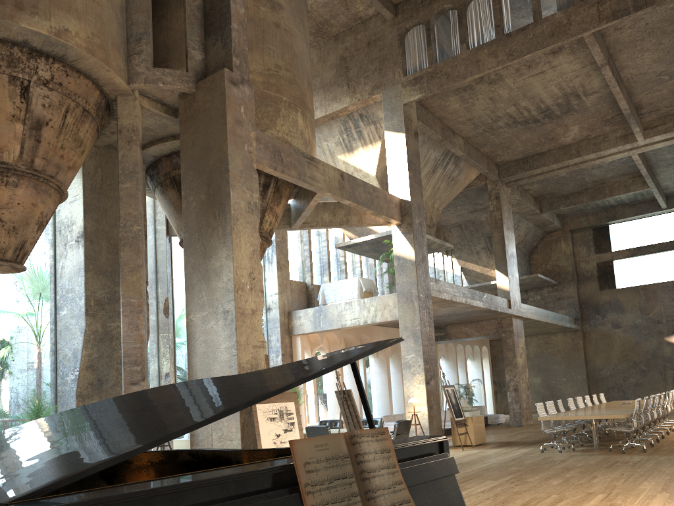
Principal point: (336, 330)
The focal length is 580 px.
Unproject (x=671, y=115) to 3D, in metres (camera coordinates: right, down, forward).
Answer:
(10.26, -6.62, 17.77)

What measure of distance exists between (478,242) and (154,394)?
26.1 m

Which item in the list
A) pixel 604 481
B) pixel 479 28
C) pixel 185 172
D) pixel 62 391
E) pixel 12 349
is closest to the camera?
pixel 604 481

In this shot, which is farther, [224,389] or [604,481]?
[604,481]

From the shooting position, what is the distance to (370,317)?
15.6 metres

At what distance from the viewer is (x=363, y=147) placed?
661 inches

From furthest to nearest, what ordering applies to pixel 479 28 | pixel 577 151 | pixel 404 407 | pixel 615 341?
1. pixel 615 341
2. pixel 404 407
3. pixel 577 151
4. pixel 479 28

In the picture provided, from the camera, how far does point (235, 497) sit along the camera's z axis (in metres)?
1.21

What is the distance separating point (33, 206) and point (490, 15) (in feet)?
37.4

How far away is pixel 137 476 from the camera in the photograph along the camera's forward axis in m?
2.16

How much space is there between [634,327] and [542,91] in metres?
14.9

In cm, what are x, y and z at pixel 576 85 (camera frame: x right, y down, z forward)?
(650, -664, 1567)

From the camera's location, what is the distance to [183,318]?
51423 millimetres

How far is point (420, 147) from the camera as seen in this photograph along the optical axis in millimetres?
17762

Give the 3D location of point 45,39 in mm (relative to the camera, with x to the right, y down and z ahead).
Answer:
(-3839, -3838, 7624)

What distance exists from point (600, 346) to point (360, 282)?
16.1 m

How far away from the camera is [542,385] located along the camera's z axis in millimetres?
28554

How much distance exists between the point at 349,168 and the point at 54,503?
17.2 meters

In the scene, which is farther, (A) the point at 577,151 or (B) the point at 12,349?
(B) the point at 12,349

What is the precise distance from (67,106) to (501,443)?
11.8 metres

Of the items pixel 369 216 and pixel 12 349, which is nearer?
pixel 369 216

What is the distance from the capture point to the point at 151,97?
9398 mm

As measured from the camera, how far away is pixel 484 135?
60.3 ft
